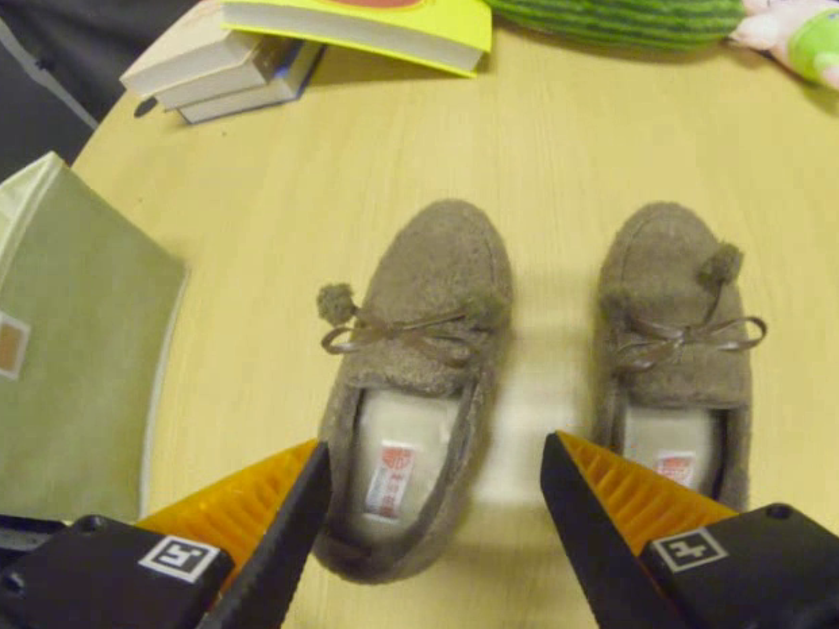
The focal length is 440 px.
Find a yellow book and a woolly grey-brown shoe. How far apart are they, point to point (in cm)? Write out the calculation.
Yellow book: pixel (388, 10), depth: about 34.4 cm
Woolly grey-brown shoe: pixel (418, 343), depth: about 17.5 cm
Gap across the image: about 32.1 cm
Depth gap = 34.4 - 17.5 = 16.9 cm
Distance = sqrt(gap across the image^2 + depth gap^2) = sqrt(32.1^2 + 16.9^2) = 36.3 cm
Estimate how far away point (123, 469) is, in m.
0.237
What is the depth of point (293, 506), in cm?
9.6
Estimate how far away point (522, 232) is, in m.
0.283
